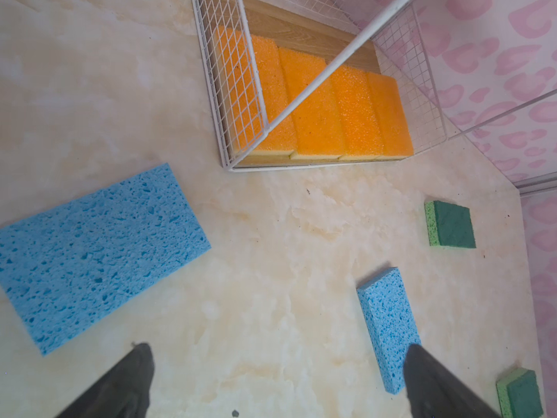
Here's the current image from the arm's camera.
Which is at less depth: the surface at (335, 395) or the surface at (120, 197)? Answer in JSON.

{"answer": "surface at (120, 197)"}

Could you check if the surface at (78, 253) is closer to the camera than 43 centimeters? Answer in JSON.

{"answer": true}

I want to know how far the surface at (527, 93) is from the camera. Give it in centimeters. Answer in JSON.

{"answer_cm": 52.0}

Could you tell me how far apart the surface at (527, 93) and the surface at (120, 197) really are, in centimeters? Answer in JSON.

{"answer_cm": 72.0}

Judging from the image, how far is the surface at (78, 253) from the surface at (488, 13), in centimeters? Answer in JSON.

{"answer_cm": 61.8}

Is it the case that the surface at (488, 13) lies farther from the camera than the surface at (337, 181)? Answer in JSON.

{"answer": true}

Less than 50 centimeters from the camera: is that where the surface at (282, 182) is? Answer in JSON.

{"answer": true}

